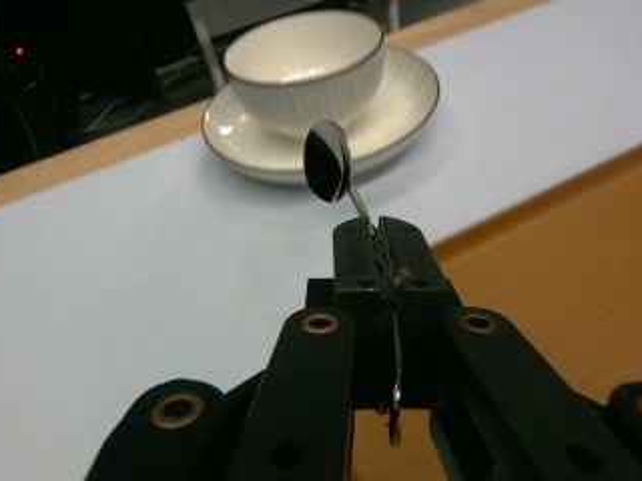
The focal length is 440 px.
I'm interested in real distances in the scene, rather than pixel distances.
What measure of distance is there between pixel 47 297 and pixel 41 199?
4.64 inches

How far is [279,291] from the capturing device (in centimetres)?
25.2

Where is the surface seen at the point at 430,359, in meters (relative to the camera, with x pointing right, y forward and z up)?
(0.020, 0.081, -0.022)

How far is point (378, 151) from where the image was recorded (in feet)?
0.896

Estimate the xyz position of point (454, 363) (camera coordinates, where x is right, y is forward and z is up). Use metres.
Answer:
(0.022, 0.070, -0.020)

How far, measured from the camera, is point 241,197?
0.316 metres

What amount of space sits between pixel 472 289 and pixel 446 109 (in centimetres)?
18.1

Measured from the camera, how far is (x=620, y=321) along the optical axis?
0.199 metres

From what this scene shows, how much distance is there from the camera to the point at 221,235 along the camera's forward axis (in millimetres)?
293

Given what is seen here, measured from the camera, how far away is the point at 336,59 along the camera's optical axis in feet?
1.122

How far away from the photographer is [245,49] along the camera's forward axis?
1.075 feet

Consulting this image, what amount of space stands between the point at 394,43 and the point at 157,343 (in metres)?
0.409

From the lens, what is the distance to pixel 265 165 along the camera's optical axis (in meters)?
0.318

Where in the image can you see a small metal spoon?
(328,159)

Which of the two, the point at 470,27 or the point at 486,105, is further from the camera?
the point at 470,27

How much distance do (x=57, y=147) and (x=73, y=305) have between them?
131.1 centimetres

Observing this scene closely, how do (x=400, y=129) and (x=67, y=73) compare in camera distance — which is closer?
(x=400, y=129)

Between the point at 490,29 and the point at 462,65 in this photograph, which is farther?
the point at 490,29
